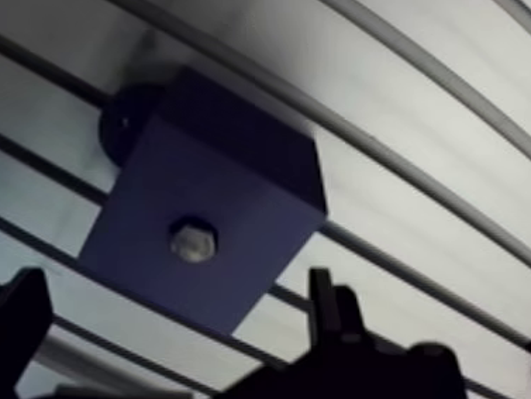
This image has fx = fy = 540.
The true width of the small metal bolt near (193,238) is 1.7 cm.
